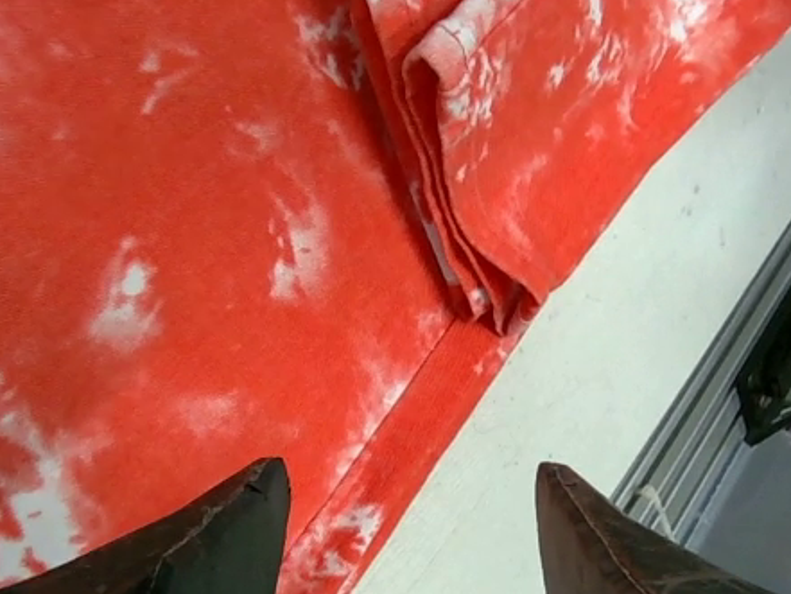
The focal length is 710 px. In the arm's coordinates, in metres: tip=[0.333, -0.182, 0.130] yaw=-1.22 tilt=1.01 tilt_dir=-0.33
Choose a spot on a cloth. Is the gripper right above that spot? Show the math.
Cloth: pixel (203, 230)
Spot straight below the gripper: (197, 416)
Error right in the picture ≈ 0.003 m
Error up in the picture ≈ 0.057 m
Picture right, in the arm's axes = (cos(yaw), sin(yaw)) = (cos(-1.22), sin(-1.22)) = (0.344, -0.939)
Picture up, in the arm's axes = (-sin(yaw), cos(yaw)) = (0.939, 0.344)
Move = error right × picture right + error up × picture up = 0.003 × (0.344, -0.939) + 0.057 × (0.939, 0.344) = (0.055, 0.017) m
New position = tip + move = (0.333, -0.182) + (0.055, 0.017) = (0.388, -0.165) m
Distance to move = √(0.055² + 0.017²) = 0.058 m
Lined up (within 0.02 m)? 0.058 ≥ 0.02, so no
